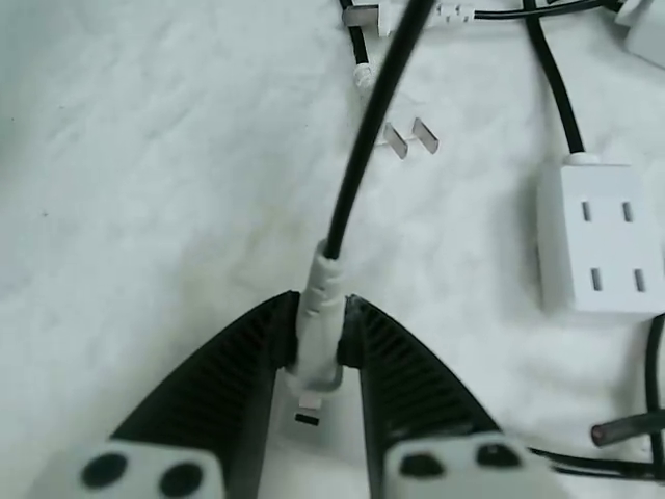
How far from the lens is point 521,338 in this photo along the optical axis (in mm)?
154

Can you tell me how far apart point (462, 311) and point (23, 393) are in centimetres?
15.6

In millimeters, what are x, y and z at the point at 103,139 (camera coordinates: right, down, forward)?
(-100, -47, 213)

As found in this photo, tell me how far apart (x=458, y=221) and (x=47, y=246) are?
162 mm

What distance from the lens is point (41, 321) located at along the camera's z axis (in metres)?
0.178

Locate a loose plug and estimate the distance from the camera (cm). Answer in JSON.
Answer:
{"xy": [410, 136], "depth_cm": 18.4}

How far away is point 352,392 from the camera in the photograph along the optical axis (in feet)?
0.505

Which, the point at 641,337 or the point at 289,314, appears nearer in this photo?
the point at 289,314

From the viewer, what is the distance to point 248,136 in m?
0.205

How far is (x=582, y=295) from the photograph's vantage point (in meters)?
0.140

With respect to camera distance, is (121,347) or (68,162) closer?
(121,347)

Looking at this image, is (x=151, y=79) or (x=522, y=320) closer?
(x=522, y=320)

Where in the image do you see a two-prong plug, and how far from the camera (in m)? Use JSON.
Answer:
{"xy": [314, 333], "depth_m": 0.123}

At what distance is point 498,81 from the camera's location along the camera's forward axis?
0.191m

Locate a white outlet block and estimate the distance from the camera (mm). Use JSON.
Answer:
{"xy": [608, 239], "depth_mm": 145}

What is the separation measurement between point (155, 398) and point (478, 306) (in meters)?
0.109

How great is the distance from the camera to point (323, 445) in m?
0.150

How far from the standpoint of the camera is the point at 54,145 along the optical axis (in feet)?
0.705

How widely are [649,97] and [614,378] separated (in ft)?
0.350

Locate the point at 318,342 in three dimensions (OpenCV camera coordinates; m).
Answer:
(-0.002, 0.026, 0.124)
